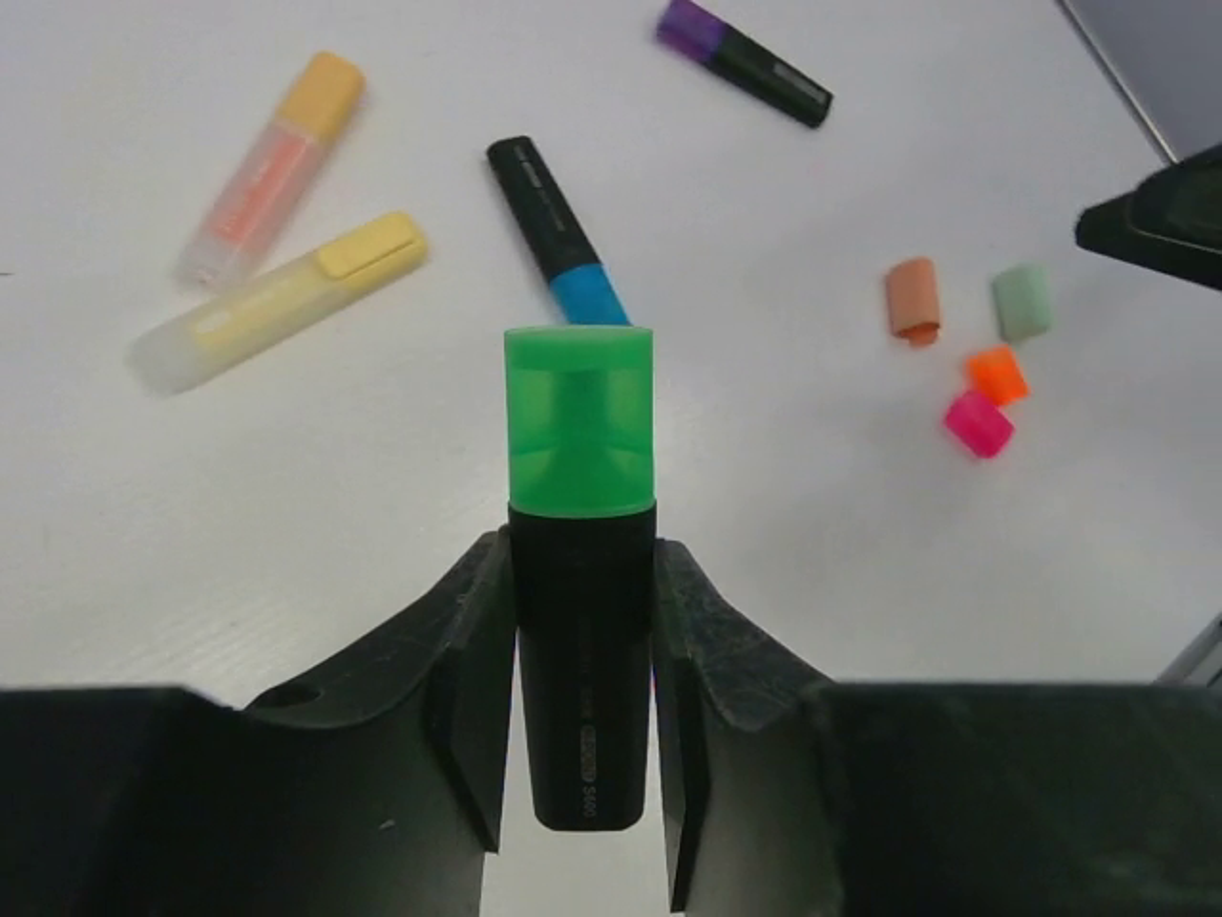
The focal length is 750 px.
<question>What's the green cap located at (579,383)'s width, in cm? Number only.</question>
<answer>2.5</answer>
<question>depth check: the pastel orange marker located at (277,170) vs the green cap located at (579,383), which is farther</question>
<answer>pastel orange marker</answer>
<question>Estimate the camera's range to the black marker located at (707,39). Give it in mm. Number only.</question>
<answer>391</answer>
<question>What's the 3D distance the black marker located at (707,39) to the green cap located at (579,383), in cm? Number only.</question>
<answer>34.5</answer>
